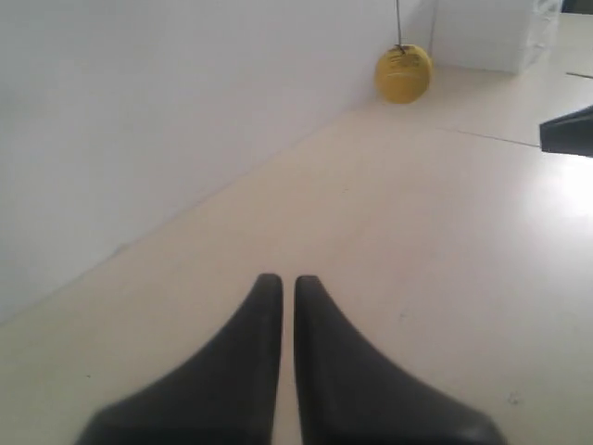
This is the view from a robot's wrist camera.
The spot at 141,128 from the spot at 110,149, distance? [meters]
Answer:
0.047 m
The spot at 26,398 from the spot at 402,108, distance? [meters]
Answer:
0.802 m
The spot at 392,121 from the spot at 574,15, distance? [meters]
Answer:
0.985 m
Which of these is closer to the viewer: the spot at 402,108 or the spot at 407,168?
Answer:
the spot at 407,168
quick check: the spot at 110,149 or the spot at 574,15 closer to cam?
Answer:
the spot at 110,149
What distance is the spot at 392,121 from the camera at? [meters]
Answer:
0.899 m
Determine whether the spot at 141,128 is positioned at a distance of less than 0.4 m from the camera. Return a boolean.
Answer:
false
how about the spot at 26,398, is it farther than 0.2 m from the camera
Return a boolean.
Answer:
true
